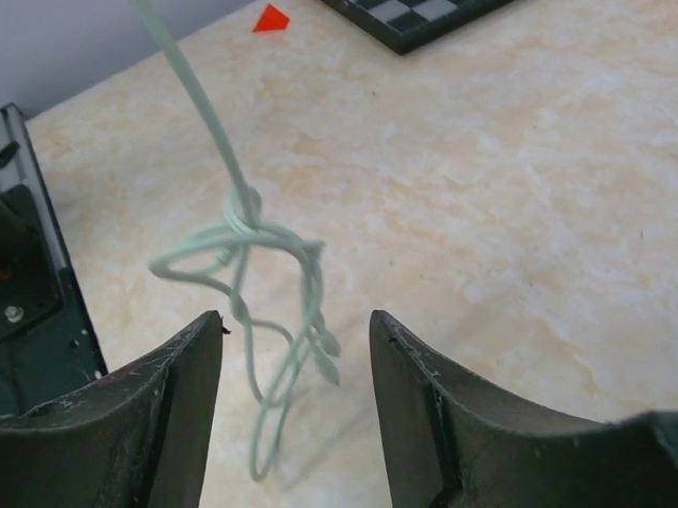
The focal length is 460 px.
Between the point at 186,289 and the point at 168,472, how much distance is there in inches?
11.43

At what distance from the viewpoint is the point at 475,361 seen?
0.29 m

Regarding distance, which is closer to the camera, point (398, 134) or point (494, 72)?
point (398, 134)

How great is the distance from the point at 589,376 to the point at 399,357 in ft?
0.72

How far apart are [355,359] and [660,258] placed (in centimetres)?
21.0

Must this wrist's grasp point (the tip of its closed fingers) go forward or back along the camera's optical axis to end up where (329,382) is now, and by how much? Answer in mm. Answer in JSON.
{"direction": "forward", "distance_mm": 149}

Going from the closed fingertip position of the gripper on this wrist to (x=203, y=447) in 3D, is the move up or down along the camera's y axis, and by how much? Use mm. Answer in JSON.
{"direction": "down", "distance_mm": 30}

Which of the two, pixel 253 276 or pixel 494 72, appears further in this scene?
pixel 494 72

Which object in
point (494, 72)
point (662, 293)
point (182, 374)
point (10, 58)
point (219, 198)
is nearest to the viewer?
point (182, 374)

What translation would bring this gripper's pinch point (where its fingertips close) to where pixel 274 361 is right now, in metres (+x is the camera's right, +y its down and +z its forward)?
(-0.030, 0.052, 0.164)

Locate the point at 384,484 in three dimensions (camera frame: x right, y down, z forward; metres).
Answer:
(0.025, 0.129, 0.257)

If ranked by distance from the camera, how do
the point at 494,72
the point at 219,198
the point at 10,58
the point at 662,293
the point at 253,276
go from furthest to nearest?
1. the point at 10,58
2. the point at 494,72
3. the point at 219,198
4. the point at 253,276
5. the point at 662,293

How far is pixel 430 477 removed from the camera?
0.08 m

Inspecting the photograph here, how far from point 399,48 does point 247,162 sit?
0.21 m

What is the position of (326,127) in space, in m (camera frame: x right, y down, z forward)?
(-0.013, -0.124, 0.451)

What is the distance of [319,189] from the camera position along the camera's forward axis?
403 mm

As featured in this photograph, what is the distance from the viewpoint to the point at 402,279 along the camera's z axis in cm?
33.4

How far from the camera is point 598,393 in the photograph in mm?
268

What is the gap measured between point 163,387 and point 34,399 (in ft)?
1.02

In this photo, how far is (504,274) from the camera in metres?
0.32

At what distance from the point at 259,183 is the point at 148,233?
0.11 m

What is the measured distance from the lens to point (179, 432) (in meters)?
0.09

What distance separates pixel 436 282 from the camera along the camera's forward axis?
328mm

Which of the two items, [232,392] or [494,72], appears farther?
[494,72]

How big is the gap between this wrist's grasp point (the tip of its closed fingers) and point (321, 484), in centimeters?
15.9

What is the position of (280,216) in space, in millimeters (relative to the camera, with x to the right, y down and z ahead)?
(-51, -32, 392)

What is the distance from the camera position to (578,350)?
28.4 centimetres
